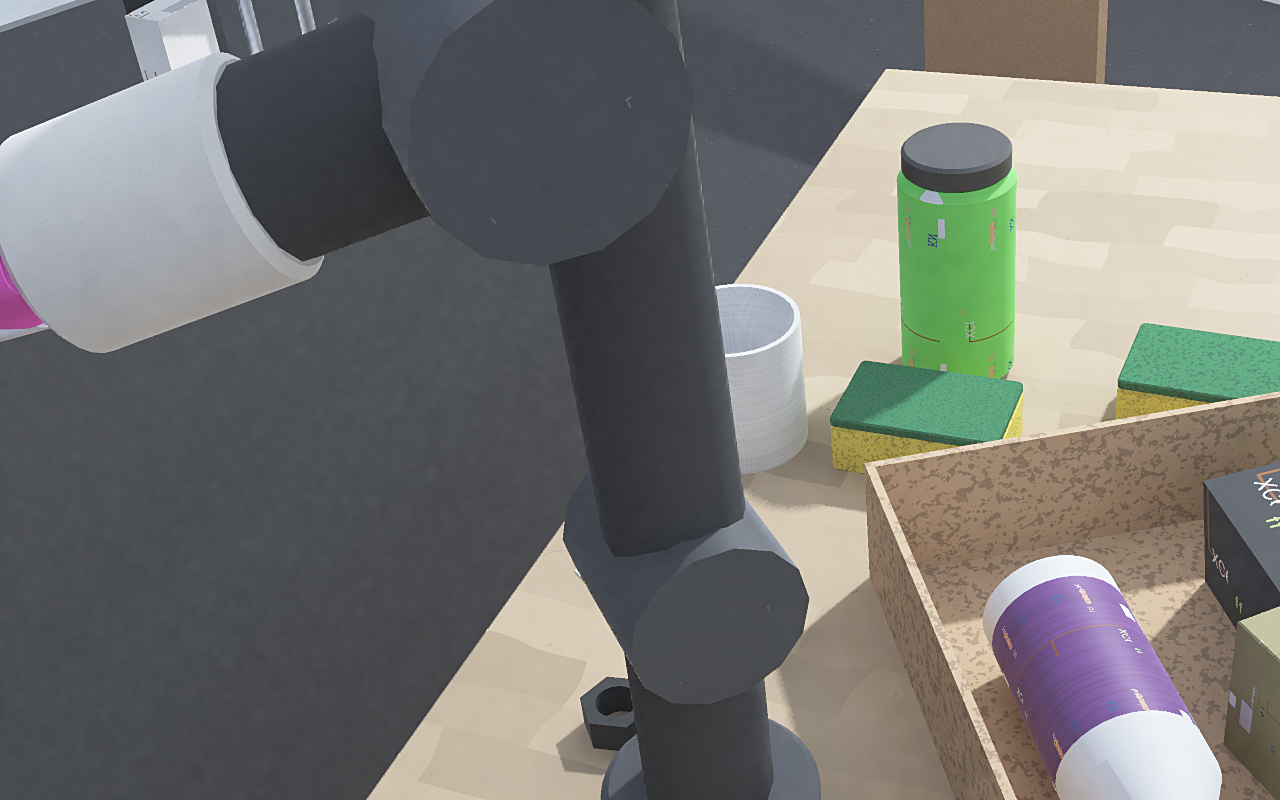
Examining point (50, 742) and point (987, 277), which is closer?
point (50, 742)

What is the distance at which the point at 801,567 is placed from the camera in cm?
92.0

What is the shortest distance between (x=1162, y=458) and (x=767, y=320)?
0.245 meters

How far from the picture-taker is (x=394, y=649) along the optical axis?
1.235 metres

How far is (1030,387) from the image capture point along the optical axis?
1.032 metres

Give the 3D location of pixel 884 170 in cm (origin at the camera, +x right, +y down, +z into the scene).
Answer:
(18.2, -17.1, 128.0)

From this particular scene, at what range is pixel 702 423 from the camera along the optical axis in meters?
0.619

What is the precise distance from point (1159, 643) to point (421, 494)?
0.575 metres

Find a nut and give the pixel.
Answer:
[607,704]

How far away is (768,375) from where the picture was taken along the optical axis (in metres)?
0.960

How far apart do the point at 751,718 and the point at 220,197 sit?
1.182 ft

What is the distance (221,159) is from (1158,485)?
59.9 centimetres

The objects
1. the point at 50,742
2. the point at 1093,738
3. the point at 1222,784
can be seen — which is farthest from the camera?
the point at 50,742

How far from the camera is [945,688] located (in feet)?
2.483

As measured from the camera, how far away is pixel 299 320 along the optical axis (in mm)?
1069

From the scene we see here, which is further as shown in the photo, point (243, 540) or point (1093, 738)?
point (243, 540)

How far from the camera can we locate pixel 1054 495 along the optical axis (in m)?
0.888

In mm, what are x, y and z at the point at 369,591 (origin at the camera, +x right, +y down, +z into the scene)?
(-187, 133, 1192)
